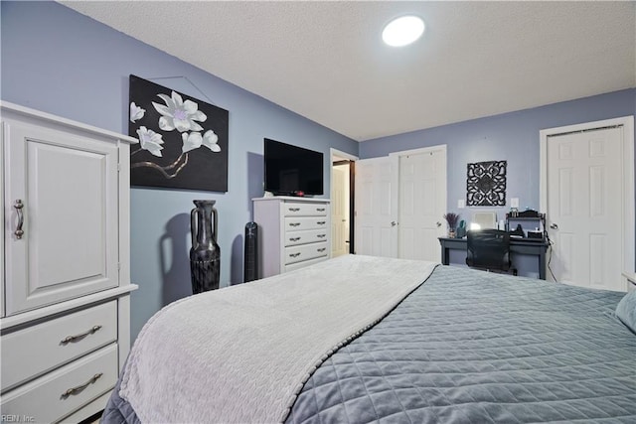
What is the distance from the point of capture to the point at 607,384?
591mm

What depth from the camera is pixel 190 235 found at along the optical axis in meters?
2.28

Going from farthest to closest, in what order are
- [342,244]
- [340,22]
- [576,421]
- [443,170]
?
[342,244], [443,170], [340,22], [576,421]

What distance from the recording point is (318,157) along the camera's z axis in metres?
3.45

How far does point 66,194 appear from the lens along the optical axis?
1.26 meters

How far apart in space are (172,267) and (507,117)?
4.40 m

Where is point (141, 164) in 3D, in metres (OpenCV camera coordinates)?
(-1.39, -0.37, 1.97)

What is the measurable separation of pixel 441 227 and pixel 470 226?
402mm

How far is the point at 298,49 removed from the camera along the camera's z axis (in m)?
2.05

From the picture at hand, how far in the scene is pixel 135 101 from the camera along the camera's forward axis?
1942 mm

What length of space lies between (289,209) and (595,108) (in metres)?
3.70

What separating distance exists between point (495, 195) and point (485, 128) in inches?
37.8

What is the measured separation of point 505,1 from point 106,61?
2729 mm

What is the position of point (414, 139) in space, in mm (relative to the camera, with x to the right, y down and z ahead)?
(1611, -1206, 4180)

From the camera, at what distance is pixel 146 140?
2.00 meters

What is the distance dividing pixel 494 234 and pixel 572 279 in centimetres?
108

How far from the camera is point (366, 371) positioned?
2.04 ft

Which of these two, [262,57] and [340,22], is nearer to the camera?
[340,22]

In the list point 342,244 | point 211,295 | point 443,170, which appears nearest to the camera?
point 211,295

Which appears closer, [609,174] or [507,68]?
[507,68]

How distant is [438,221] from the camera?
3.94 meters

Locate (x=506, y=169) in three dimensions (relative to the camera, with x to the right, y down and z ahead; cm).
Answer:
(258, -59, 344)

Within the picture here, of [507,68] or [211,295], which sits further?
[507,68]
